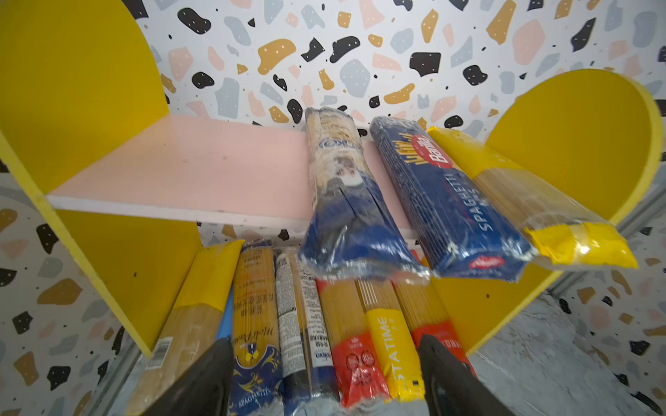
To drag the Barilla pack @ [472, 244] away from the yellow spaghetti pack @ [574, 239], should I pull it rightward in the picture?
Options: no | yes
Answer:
no
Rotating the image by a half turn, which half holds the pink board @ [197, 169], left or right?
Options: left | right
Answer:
right
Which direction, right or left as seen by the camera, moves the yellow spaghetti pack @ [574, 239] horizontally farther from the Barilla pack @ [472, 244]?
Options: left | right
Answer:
right
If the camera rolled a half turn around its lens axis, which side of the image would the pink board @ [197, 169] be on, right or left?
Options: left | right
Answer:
right
